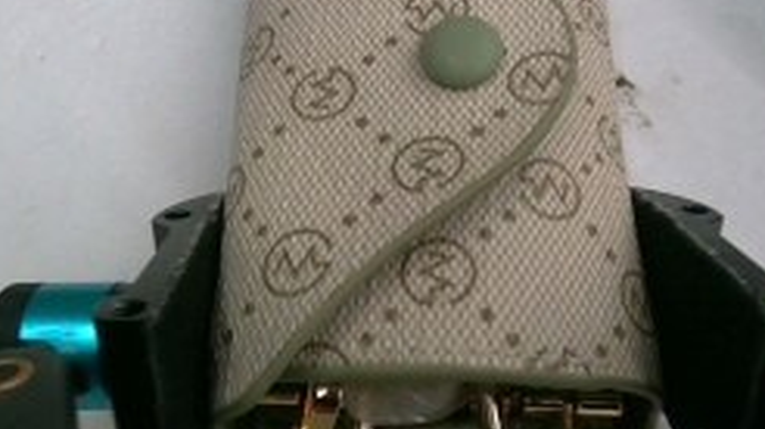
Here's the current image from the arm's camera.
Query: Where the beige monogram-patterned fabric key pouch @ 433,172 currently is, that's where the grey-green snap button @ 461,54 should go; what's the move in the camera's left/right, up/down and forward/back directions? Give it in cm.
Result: 0.4 centimetres to the left, 1.5 centimetres down, 0.4 centimetres back
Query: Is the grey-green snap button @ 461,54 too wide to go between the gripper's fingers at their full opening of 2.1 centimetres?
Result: No
